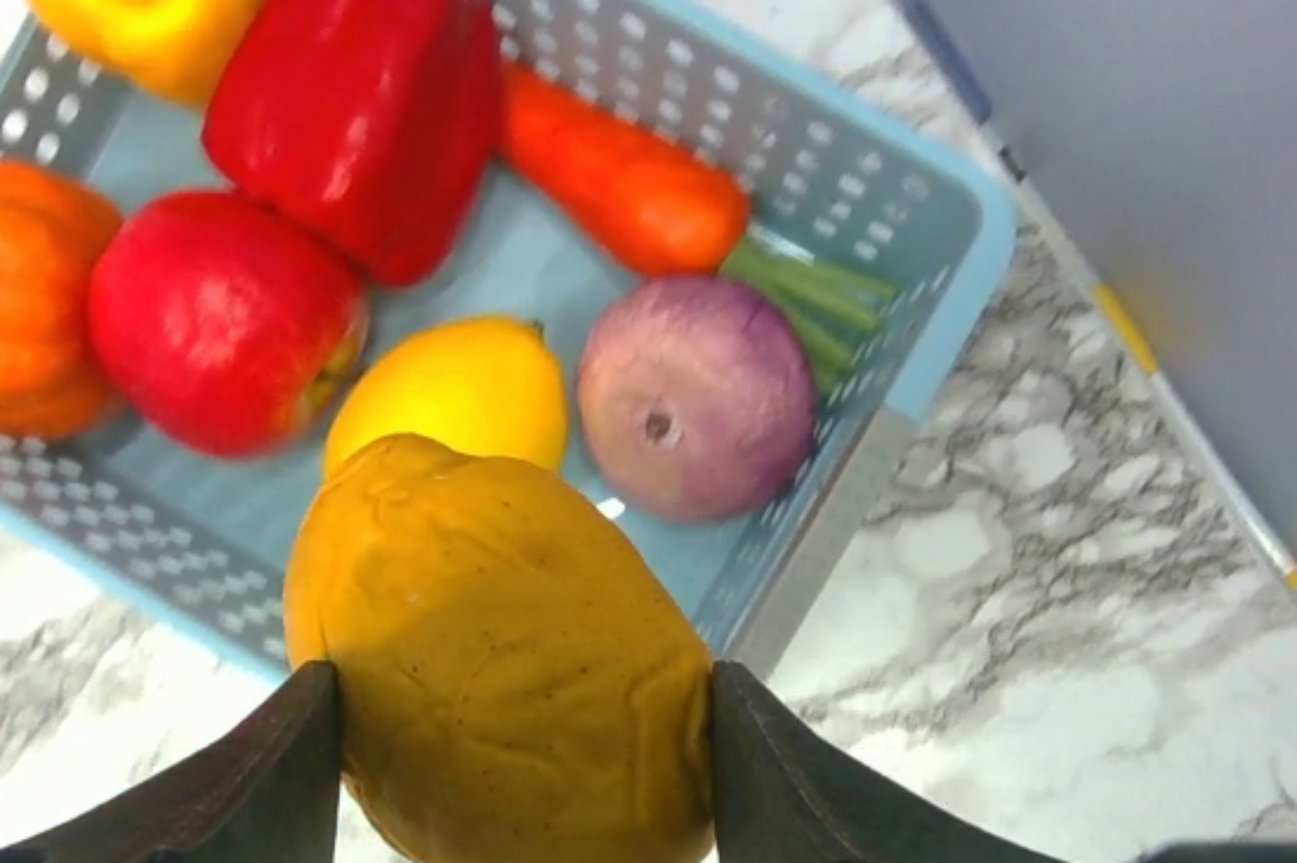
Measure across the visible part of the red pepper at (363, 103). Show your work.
True size ≈ 7.7 cm
Edge pixels: (241, 43), (484, 164)
Size in pixels = √((484 - 241)² + (164 - 43)²) = 271 px
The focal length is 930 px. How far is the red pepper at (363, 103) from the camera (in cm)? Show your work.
Distance = focal length · true size / size in pixels = 930 · 7.7 / 271 = 26.4 cm
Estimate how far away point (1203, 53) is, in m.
0.263
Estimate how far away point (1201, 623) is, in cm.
31.8
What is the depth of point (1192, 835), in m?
0.320
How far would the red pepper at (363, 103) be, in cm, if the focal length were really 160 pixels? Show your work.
Distance = focal length · true size / size in pixels = 160 · 7.7 / 271 = 4.5 cm
